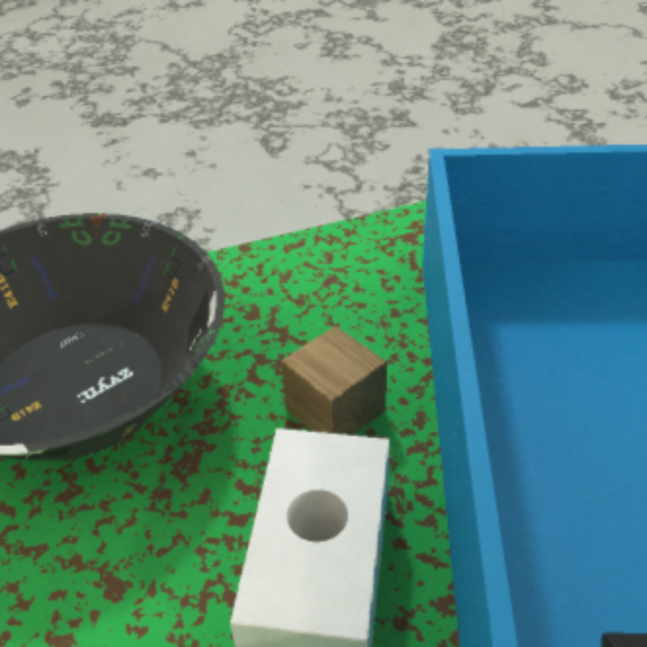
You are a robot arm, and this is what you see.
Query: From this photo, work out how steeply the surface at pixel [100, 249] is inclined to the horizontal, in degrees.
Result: 55
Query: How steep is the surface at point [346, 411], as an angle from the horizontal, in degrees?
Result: 90
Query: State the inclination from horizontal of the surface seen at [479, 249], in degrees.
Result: 90
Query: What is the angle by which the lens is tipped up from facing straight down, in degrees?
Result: 47
